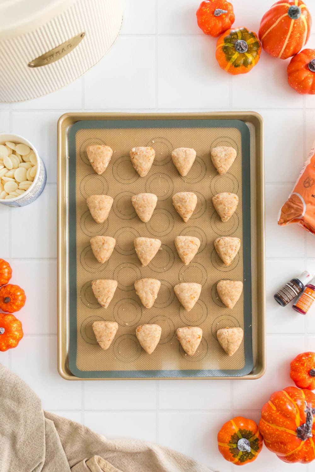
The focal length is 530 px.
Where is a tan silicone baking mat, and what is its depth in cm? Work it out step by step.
Pixel: (165, 257)
Edges: (156, 374), (159, 121)
Size in pixels = √((159 − 156)² + (374 − 121)²) = 253 px
True size ≈ 41.7 cm
Distance from the camera = focal length × true size / size in pixels = 530 × 41.7 / 253 = 87.4 cm
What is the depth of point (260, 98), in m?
0.875
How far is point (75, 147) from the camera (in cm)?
87.1
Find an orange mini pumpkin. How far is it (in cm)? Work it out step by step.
Pixel: (240, 441)
Edges: (238, 416), (241, 465)
Size in pixels = √((241 − 238)² + (465 − 416)²) = 49 px
True size ≈ 7.8 cm
Distance from the camera = focal length × true size / size in pixels = 530 × 7.8 / 49 = 84.4 cm
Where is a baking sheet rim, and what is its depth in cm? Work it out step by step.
Pixel: (63, 211)
Edges: (136, 379), (174, 113)
Size in pixels = √((174 − 136)² + (379 − 113)²) = 269 px
True size ≈ 44.1 cm
Distance from the camera = focal length × true size / size in pixels = 530 × 44.1 / 269 = 86.9 cm
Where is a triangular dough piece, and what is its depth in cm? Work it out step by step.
Pixel: (147, 290)
Edges: (147, 278), (148, 307)
Size in pixels = √((148 − 147)² + (307 − 278)²) = 29 px
True size ≈ 4.7 cm
Distance from the camera = focal length × true size / size in pixels = 530 × 4.7 / 29 = 85.9 cm
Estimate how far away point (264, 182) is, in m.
0.873
